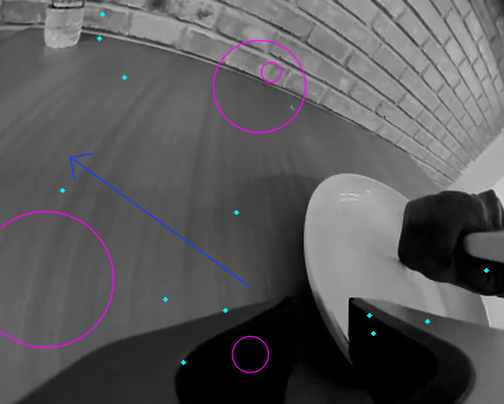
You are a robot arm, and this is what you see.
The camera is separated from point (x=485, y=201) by 12.3 cm.
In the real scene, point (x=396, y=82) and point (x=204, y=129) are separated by 56.5 cm, point to point.
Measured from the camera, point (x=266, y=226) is 17.2 cm away.
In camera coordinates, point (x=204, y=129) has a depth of 23.8 cm.
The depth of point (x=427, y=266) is 15.5 cm.
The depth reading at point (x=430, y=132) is 57.0 cm.
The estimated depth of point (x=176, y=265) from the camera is 12.8 cm.
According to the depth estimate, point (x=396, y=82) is 44.2 cm from the camera.
